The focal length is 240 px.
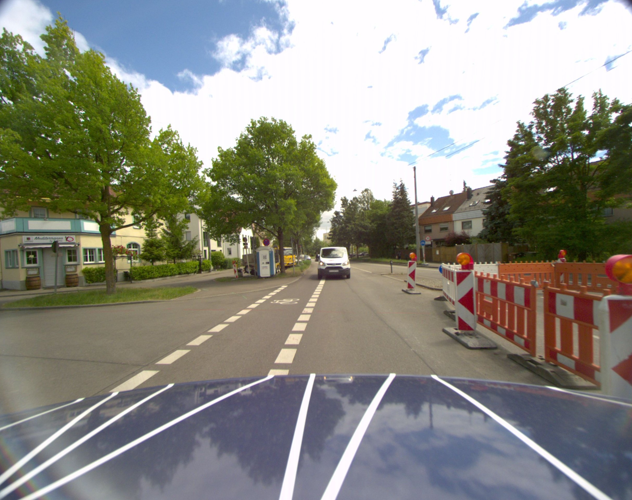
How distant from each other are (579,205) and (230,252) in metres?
50.9

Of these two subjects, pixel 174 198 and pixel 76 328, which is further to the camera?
pixel 174 198

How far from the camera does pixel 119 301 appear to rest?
967 centimetres

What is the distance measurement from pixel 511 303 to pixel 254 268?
56.4ft

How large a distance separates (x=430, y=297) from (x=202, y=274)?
27.0m

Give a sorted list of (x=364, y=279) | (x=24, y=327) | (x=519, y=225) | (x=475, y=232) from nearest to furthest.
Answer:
(x=24, y=327) → (x=364, y=279) → (x=519, y=225) → (x=475, y=232)

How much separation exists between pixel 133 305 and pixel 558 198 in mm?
26103

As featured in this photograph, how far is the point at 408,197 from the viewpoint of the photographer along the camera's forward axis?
131 feet

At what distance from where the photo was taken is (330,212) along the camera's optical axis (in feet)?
60.2

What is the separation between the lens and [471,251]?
22.6 metres

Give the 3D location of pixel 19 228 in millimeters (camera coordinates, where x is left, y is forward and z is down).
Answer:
(20156, 15855, -1444)

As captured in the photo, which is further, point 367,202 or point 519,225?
point 367,202

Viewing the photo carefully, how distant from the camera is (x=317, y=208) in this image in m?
16.3

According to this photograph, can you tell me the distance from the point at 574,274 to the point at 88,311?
16566 mm

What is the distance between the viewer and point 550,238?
1493cm

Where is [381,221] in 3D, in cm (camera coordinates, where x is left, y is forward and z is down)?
(-1323, 4800, -576)

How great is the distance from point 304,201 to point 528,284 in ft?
39.4

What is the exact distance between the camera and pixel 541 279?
8.02 meters

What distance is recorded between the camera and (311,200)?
56.2 feet

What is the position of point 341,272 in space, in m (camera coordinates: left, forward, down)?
(-1.54, 14.41, 1.35)

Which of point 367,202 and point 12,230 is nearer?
point 12,230

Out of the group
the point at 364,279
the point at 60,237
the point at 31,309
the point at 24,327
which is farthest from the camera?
the point at 60,237

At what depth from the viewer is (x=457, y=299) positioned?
3991 millimetres
